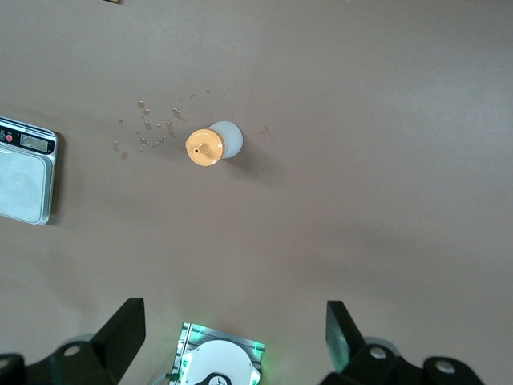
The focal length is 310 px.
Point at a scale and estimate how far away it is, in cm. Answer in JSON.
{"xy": [27, 144], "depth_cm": 61.1}
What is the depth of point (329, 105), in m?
0.572
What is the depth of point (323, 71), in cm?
55.9
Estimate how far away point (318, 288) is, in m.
0.664
